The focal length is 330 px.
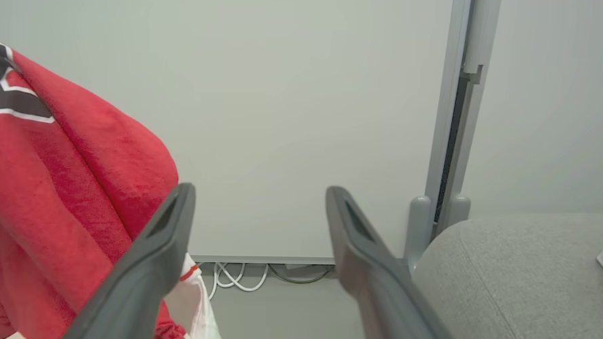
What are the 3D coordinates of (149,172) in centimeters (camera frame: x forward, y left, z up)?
(19.0, 9.1, -0.2)

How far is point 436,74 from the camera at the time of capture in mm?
619

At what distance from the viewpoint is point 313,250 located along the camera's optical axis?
30.45 inches

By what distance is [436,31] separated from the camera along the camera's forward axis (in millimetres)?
591

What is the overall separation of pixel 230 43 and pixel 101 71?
10.36 inches

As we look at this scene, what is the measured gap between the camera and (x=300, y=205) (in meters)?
0.72

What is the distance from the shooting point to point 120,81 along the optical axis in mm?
613

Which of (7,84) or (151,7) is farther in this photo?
(151,7)

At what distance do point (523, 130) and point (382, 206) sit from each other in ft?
0.97

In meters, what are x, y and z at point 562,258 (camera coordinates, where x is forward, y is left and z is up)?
(0.352, -0.261, -0.090)

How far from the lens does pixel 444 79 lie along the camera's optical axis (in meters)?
0.62

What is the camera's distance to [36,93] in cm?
15.2

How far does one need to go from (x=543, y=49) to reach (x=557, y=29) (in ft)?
0.11

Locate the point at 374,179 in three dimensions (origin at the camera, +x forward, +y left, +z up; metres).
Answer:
(0.703, -0.147, -0.021)

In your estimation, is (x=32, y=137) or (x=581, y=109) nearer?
(x=32, y=137)

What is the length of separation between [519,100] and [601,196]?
29.0 cm

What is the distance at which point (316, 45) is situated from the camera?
1.955 ft

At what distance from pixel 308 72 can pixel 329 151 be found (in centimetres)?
16.0

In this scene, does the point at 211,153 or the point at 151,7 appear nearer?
the point at 151,7

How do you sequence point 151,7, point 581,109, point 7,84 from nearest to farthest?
point 7,84 < point 151,7 < point 581,109

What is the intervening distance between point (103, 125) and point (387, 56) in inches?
20.93

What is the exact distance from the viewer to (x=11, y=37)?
1.887 feet

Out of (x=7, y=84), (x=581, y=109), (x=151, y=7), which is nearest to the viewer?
(x=7, y=84)
